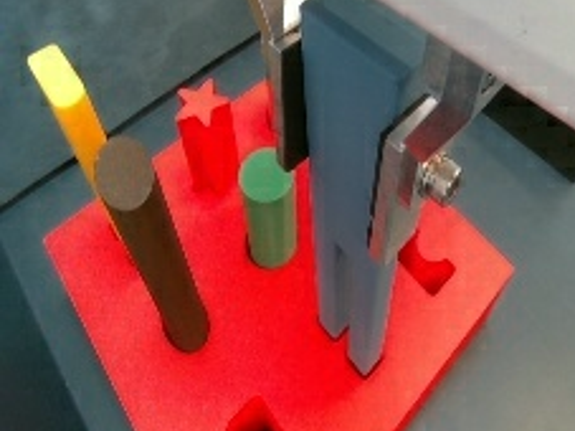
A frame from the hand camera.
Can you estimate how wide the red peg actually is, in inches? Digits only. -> 1.4
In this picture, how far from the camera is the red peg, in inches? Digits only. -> 9.8
